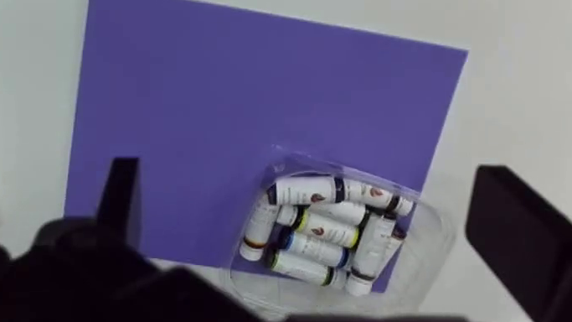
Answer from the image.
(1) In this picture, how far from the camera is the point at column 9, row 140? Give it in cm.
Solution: 52.9 cm
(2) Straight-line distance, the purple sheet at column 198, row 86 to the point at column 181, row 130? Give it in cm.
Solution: 4.4 cm
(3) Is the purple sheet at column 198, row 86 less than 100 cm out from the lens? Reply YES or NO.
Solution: YES
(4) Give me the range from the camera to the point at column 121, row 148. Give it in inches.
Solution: 21.5 in
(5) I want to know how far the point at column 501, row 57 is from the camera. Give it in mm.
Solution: 557 mm
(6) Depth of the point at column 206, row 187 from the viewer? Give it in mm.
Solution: 574 mm
